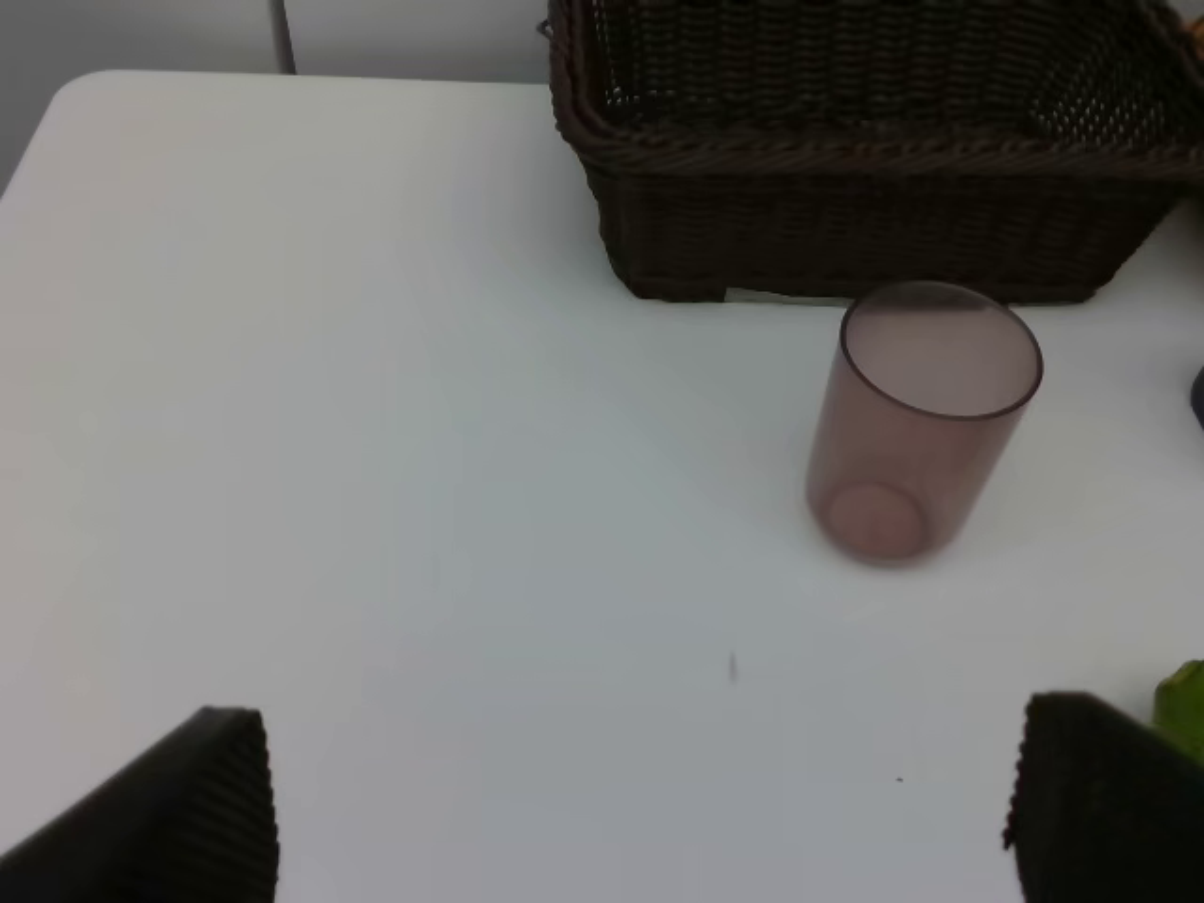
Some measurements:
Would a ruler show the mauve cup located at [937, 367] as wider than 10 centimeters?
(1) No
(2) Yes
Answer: 1
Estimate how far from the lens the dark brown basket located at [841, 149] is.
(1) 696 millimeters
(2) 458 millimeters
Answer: 2
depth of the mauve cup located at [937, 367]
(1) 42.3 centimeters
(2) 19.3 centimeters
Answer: 1
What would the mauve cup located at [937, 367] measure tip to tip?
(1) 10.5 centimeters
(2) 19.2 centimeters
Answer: 1
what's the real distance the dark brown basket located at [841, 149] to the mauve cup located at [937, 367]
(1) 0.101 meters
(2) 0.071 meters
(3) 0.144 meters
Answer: 1
